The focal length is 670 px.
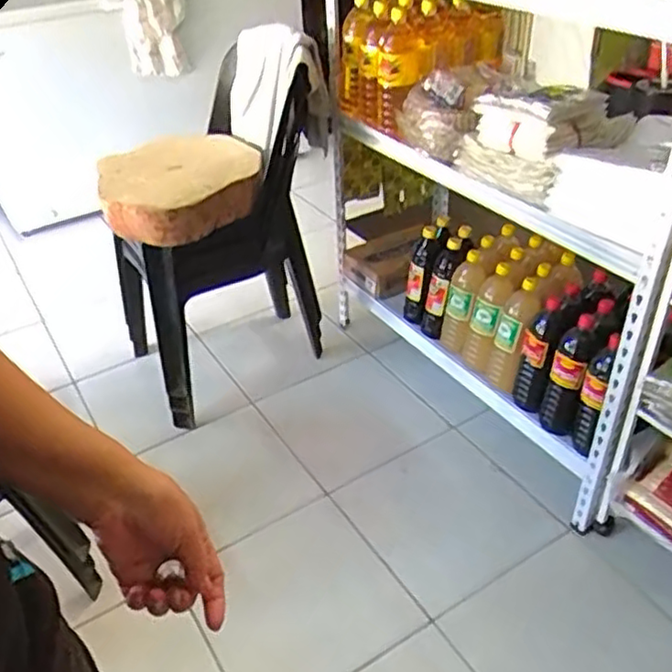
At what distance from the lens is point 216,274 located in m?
1.52

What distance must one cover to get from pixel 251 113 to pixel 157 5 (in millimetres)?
1100

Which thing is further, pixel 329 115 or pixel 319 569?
pixel 329 115

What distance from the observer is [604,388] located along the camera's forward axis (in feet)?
4.19

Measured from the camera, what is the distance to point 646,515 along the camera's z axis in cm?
129.9

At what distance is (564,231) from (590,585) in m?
0.78

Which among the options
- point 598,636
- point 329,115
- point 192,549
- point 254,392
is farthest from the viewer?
point 254,392

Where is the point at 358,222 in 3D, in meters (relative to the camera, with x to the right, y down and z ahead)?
(0.080, -0.401, 2.391)

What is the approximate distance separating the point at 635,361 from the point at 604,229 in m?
0.24

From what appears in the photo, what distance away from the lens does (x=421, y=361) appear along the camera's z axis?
1.76 metres

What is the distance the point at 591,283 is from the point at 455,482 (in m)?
0.58

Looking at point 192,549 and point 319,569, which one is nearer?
point 192,549

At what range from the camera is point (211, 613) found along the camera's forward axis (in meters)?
0.55

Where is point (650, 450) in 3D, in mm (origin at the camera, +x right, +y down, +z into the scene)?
(625, 228, 1340)

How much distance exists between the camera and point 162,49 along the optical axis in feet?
8.18

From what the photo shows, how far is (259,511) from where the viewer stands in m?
1.61

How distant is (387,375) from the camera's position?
187.2cm

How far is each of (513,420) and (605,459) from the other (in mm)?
232

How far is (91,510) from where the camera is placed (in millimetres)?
494

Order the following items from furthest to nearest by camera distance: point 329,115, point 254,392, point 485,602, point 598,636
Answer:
point 254,392, point 329,115, point 485,602, point 598,636

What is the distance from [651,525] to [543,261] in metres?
0.60

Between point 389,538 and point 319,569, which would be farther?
point 389,538

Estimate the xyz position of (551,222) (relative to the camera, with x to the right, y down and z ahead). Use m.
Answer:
(0.392, -0.206, 1.226)
